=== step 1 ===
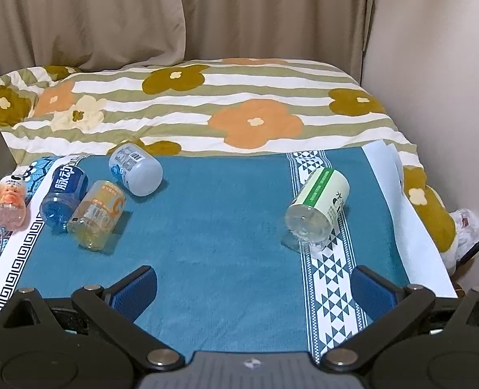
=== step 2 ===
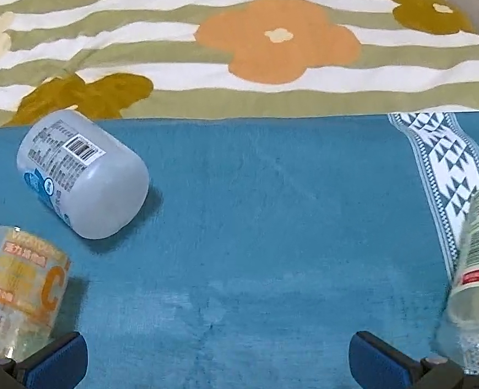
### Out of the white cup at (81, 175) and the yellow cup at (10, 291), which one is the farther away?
Probably the white cup.

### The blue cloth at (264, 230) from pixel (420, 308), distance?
approx 4.4 inches

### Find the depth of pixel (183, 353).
About 8.5 inches.

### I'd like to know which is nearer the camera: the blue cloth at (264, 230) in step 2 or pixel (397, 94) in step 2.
Looks like the blue cloth at (264, 230) in step 2.

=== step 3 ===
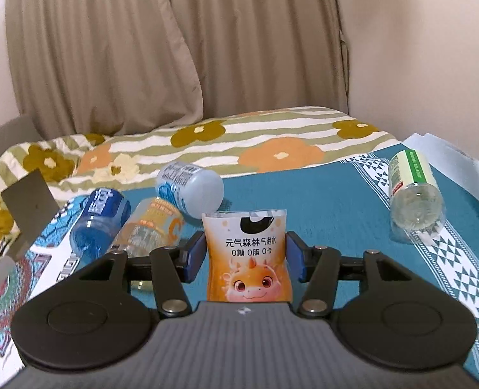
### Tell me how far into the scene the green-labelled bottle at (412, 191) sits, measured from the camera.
Roughly 7.4 inches from the viewpoint.

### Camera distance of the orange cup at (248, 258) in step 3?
The camera is 4.7 inches from the orange cup at (248, 258) in step 3.

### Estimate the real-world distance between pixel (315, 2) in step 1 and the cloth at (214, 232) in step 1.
About 53.1 inches apart.

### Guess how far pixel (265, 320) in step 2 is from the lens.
Roughly 9.0 inches from the viewpoint.

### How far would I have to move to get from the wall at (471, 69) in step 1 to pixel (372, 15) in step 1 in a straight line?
Estimated: 28.0 inches.

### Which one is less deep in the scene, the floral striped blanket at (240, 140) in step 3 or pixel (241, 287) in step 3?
It's pixel (241, 287) in step 3.

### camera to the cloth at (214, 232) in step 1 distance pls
Estimated at 15.7 inches.

